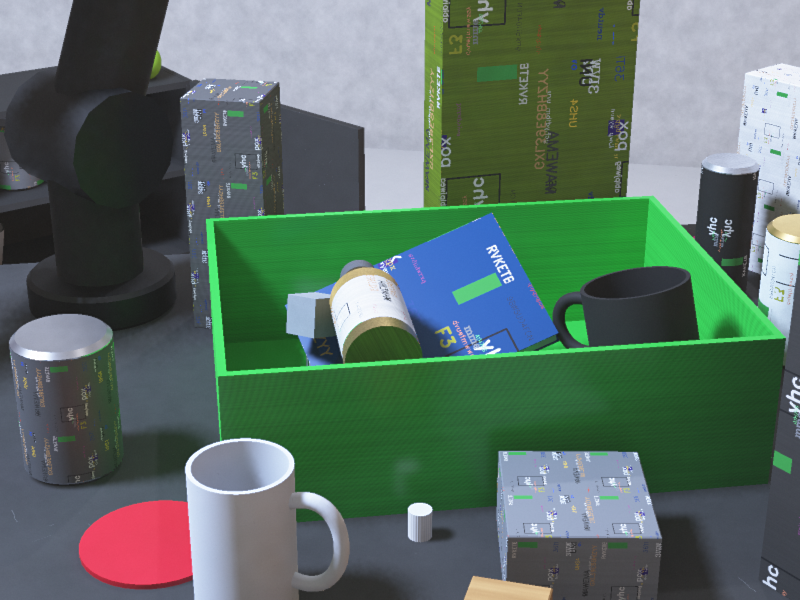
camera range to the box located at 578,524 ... 35.3 inches
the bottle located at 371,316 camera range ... 39.6 inches
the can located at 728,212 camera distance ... 51.5 inches
